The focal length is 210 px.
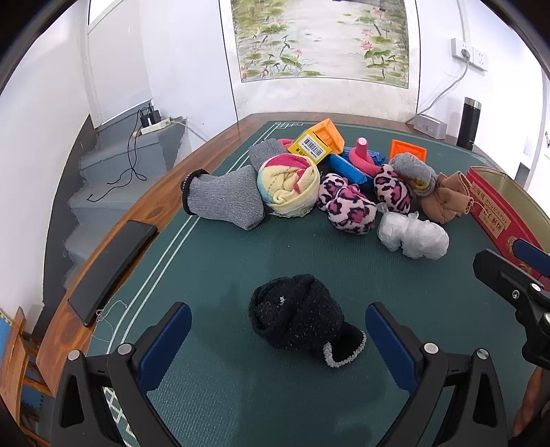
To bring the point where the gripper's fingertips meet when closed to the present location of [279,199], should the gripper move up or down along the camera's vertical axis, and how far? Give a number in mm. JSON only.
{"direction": "up", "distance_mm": 77}

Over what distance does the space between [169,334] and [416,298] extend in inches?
7.42

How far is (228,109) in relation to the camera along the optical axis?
760 mm

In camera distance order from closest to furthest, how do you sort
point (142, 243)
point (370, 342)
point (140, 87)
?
point (370, 342) → point (142, 243) → point (140, 87)

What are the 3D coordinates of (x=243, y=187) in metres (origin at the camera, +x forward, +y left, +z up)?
(0.211, 0.036, 0.056)

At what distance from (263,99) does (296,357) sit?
865mm

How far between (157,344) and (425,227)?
0.209 metres

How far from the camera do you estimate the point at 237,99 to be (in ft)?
2.367

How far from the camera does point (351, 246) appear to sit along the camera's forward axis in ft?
0.675

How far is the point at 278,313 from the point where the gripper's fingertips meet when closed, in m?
0.014

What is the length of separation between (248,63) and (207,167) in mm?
588

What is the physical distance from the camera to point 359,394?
4.30 inches

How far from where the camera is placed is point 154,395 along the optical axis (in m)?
0.112

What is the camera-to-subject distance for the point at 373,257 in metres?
0.193

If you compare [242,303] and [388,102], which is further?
[388,102]

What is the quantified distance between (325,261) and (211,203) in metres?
0.135

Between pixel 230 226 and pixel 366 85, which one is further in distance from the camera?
pixel 366 85

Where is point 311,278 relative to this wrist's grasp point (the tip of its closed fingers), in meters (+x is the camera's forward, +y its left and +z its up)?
(0.002, -0.022, 0.011)

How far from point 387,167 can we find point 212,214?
0.699 feet

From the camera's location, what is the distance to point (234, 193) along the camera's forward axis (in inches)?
8.32

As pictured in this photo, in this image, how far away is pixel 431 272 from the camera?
0.170 metres

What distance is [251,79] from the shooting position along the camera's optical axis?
2.124 ft

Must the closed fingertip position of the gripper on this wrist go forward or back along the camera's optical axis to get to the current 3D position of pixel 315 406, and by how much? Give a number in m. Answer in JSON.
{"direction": "back", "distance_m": 0.022}

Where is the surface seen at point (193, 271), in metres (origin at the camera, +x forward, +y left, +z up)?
(0.201, 0.086, -0.030)

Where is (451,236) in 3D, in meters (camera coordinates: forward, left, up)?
(0.199, -0.218, 0.007)

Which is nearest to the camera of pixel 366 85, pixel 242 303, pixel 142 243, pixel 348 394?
pixel 348 394

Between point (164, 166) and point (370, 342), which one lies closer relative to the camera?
point (370, 342)
